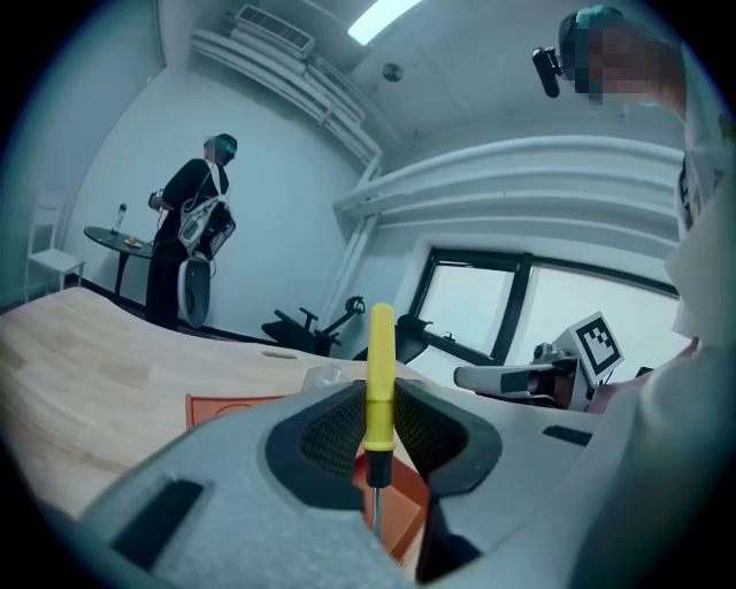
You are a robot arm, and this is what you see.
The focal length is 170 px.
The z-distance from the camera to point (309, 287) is 2.07m.
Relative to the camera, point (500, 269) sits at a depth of 1.23m.
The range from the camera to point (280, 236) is 1.72m.
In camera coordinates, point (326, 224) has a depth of 2.03m.
